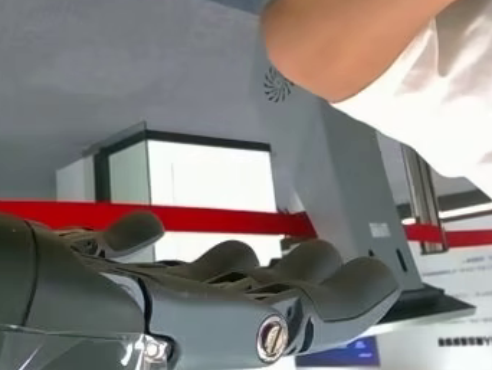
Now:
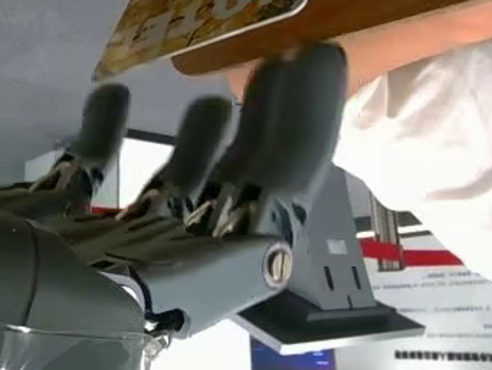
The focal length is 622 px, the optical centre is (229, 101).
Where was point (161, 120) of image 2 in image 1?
[188, 119]
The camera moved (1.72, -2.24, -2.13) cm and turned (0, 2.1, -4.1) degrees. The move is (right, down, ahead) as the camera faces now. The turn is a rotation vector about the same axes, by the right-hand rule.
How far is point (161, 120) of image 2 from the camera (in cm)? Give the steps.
In image 1: (188, 119)
Lens distortion: small
Corrected for the turn = (188, 119) rotated by (0, -2.1, 4.1) degrees = (164, 115)
Disparity in y = 115 - 120 = -5 px, too small to triangulate
Depth ≈ 346.6 cm
